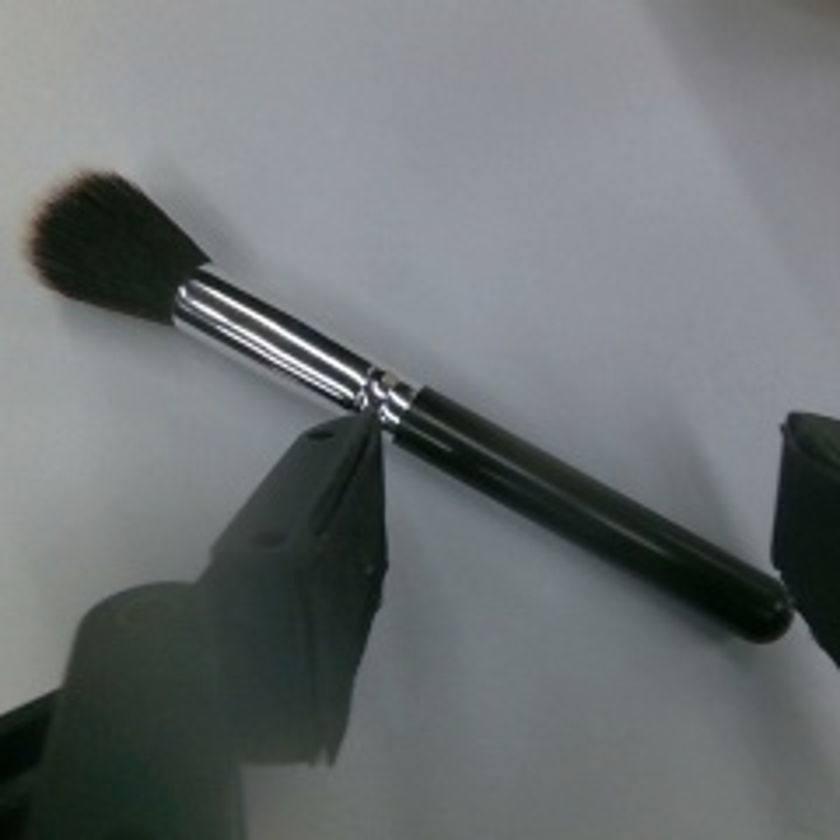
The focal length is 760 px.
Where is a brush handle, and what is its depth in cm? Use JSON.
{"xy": [442, 432], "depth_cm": 13.2}
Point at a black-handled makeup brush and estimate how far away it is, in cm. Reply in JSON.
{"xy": [113, 253], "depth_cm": 13.4}
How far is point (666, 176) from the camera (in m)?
0.143
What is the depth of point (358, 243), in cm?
14.5
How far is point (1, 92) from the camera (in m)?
0.152
